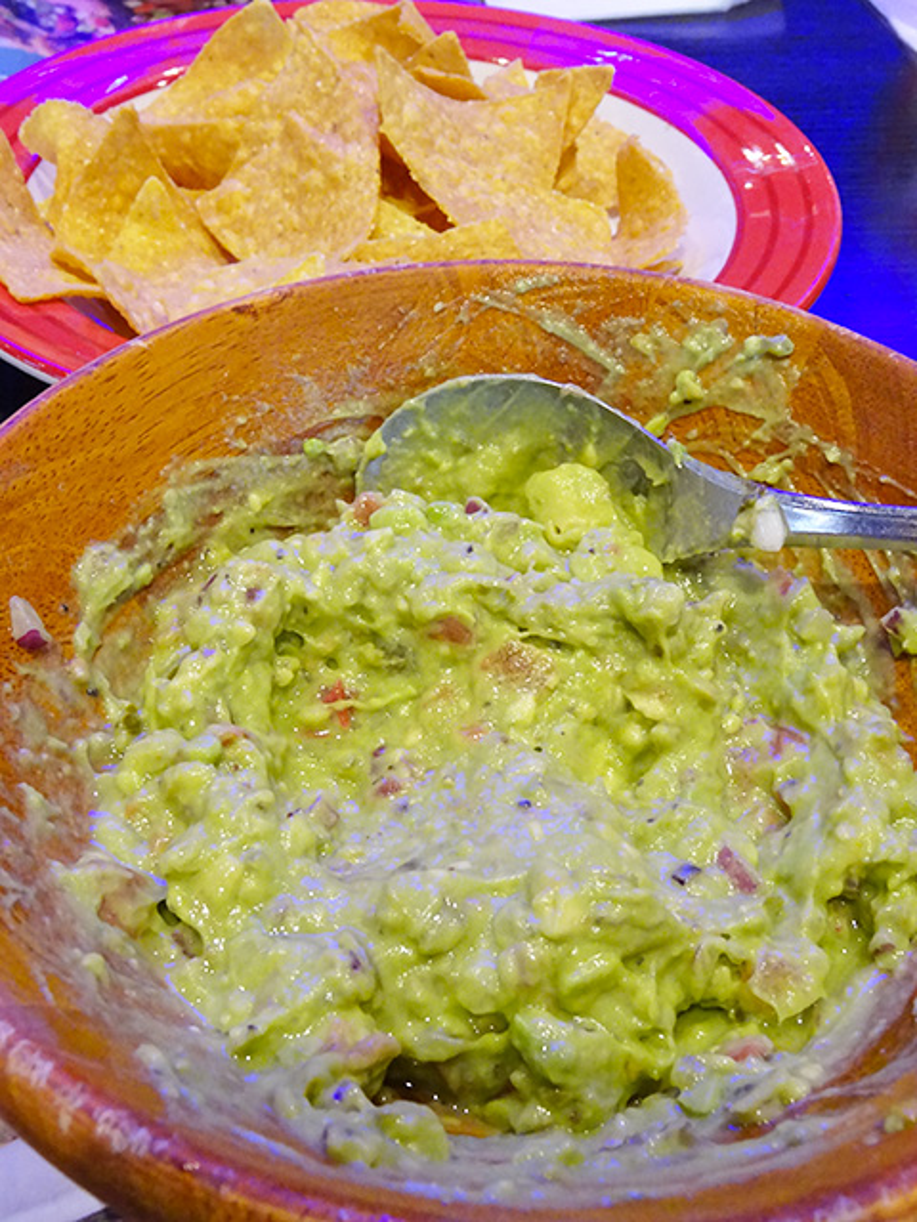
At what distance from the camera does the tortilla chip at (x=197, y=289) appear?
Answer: approx. 17.2 inches
